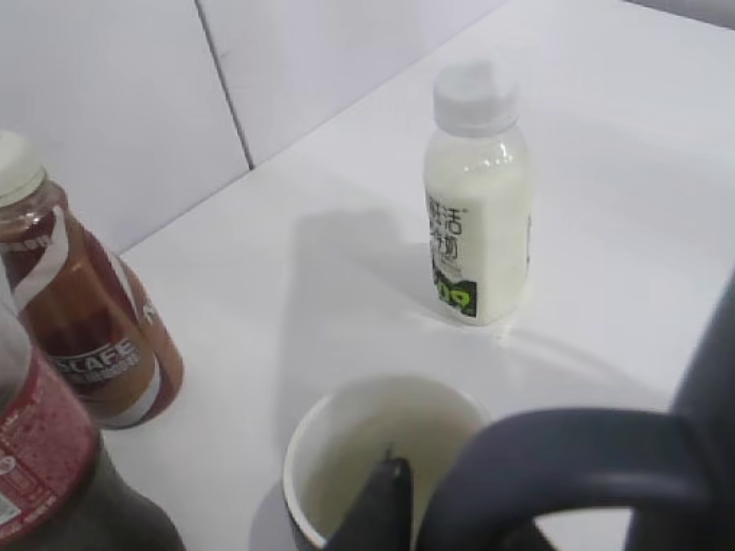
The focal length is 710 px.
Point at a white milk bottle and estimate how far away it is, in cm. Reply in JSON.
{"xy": [476, 217], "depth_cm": 35.0}
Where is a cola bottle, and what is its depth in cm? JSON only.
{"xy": [42, 522], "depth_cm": 22.6}
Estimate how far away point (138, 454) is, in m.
0.37
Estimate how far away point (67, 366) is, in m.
0.34
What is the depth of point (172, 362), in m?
0.39
